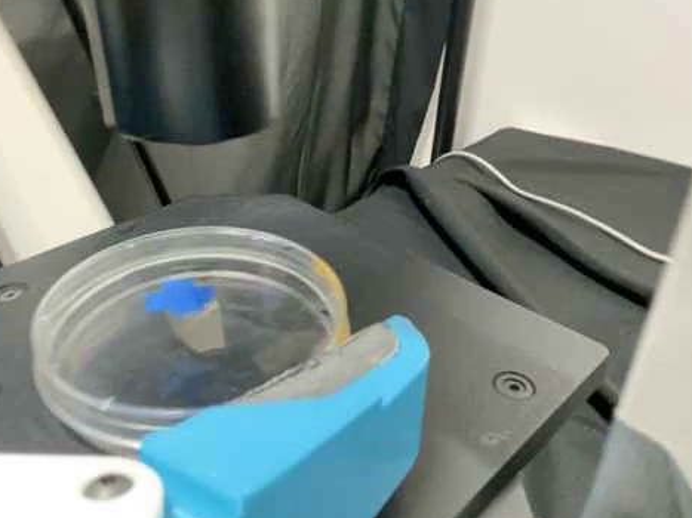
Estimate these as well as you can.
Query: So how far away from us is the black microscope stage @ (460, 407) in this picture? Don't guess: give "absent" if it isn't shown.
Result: From the viewpoint of this photo, the black microscope stage @ (460, 407) is 0.193 meters away.
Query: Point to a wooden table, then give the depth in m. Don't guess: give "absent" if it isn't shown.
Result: absent
